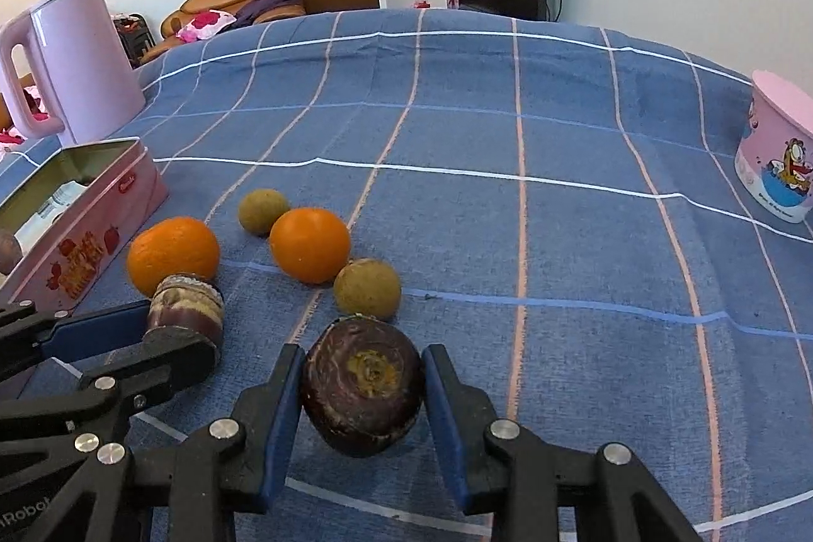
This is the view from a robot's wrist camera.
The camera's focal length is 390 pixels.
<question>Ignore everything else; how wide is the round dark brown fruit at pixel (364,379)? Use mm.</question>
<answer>35 mm</answer>
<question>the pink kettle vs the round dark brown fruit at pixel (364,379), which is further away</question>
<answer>the pink kettle</answer>
